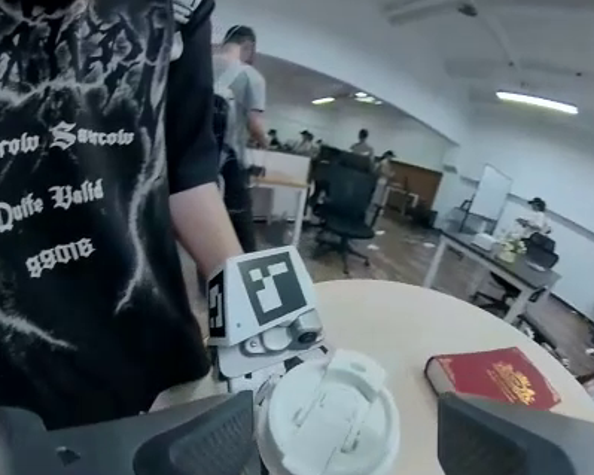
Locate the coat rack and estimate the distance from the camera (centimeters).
not in this picture
